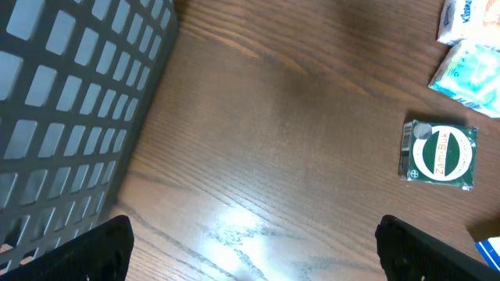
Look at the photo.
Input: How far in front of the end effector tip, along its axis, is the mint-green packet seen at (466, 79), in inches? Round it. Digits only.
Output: 7
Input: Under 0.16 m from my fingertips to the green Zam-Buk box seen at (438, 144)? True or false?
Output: false
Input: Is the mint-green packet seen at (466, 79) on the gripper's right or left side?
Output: right
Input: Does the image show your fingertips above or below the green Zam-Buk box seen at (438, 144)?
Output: below
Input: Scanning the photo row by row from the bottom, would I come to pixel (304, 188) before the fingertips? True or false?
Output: false
